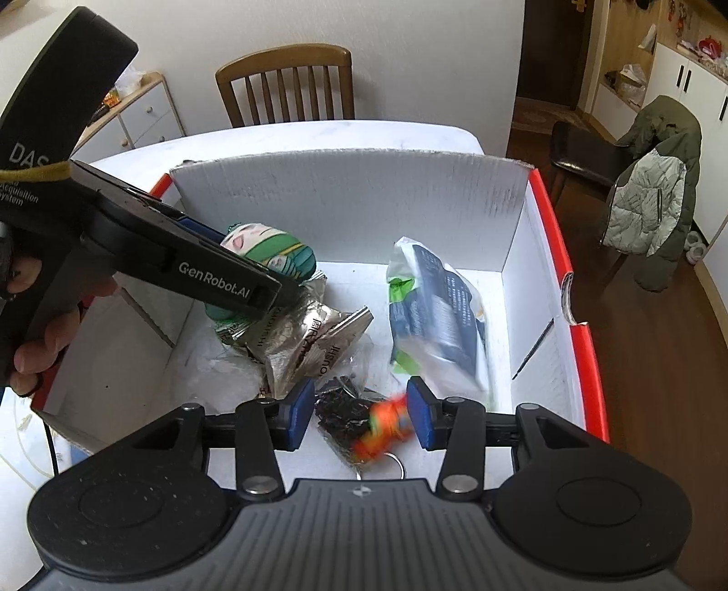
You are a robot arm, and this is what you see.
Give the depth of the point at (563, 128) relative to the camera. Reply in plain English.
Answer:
Approximately 106.7 centimeters.
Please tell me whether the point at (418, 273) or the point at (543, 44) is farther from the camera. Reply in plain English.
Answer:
It would be the point at (543, 44).
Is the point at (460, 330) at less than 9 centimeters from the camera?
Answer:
No
